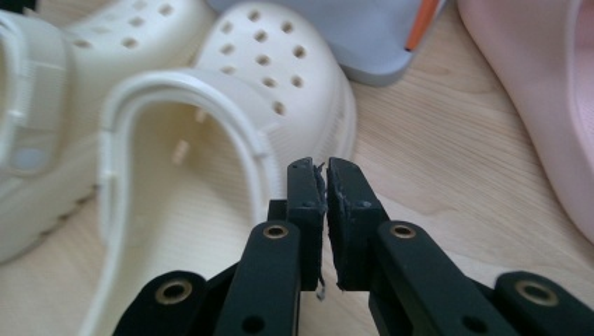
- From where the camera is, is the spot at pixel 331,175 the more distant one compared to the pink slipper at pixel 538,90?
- No
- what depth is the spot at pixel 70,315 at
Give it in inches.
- 7.4 in or so.
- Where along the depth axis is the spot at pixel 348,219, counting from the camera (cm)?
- Close to 7.5 cm.
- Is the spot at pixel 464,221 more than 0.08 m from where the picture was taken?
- Yes
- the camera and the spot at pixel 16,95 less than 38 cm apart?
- Yes
